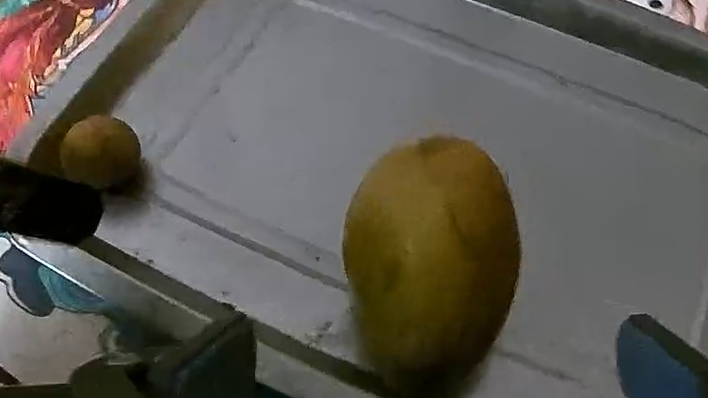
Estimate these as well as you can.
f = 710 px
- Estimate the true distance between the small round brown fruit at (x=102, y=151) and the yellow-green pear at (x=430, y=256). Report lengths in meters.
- 0.127 metres
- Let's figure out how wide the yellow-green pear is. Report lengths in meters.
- 0.050 metres
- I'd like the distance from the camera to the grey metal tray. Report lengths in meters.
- 0.293 metres
